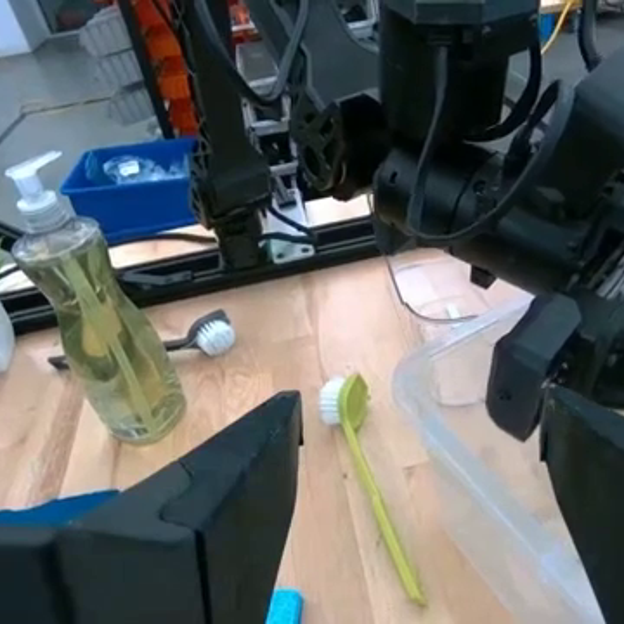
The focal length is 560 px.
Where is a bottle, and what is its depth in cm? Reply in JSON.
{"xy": [111, 344], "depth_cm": 44.3}
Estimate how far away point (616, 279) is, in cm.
23.4
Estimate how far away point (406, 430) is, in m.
0.471
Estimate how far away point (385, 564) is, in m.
0.381
